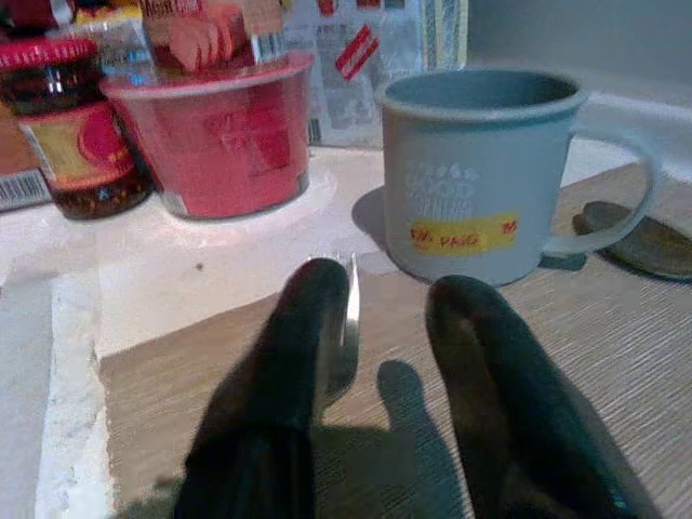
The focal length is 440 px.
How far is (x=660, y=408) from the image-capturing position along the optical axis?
0.456ft

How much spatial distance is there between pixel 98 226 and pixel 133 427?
0.596 feet

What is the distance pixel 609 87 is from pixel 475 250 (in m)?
0.225

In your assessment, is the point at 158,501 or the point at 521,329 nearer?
the point at 521,329

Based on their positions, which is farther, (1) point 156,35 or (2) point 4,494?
(1) point 156,35

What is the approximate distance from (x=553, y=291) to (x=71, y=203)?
29.1 cm

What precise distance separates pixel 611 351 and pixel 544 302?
1.28 inches

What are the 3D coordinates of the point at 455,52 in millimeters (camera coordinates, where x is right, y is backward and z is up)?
(82, -343, 162)

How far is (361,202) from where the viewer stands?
0.284 metres

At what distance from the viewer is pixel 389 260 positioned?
22.2cm

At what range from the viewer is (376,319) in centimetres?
18.5

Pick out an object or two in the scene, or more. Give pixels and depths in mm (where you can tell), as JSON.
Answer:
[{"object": "silver fork", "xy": [353, 298]}, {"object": "mug", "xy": [476, 174], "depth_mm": 163}]

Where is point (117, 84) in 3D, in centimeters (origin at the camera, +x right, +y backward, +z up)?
(-13.3, -24.8, 9.9)

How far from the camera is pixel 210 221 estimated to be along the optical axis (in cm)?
27.9

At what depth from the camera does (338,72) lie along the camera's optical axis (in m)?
0.329

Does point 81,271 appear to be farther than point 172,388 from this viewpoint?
Yes

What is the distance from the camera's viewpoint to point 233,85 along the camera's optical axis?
0.230m

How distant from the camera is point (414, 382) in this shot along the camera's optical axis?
155mm
